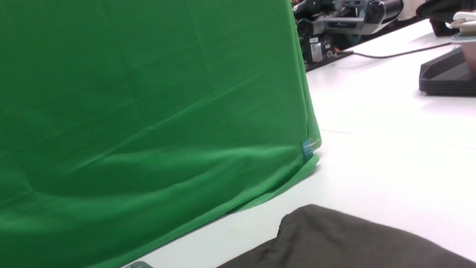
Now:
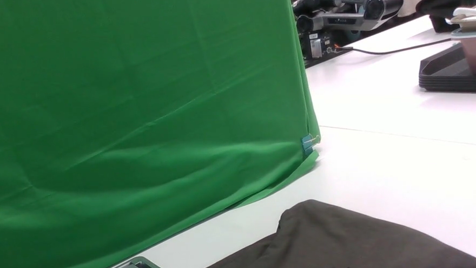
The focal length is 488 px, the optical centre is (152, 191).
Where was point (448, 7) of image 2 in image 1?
[448, 11]
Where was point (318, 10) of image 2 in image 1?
[319, 14]
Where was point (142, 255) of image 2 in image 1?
[143, 259]
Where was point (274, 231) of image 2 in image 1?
[274, 236]
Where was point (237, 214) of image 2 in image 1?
[238, 218]
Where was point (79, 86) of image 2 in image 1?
[80, 91]
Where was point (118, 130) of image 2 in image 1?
[119, 135]
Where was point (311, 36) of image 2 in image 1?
[311, 40]
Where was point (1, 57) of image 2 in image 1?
[2, 62]
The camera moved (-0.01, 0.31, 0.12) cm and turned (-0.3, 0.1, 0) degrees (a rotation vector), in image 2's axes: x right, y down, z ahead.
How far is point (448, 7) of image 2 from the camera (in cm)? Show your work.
Same point in image 1: (448, 11)
Lens distortion: small
With the camera's turn undone = (448, 11) rotated by (0.3, -0.1, 0) degrees = (447, 8)
Parallax in x = 447 − 448 = -1 px, too small to triangulate
Depth by eye ≈ 162.1 cm
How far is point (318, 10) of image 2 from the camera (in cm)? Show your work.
Same point in image 1: (319, 14)
Lens distortion: small
With the camera's turn undone = (319, 14) rotated by (0.3, -0.1, 0) degrees = (318, 11)
Parallax in y = 11 − 10 = 1 px, too small to triangulate
Depth by eye ≈ 178.8 cm
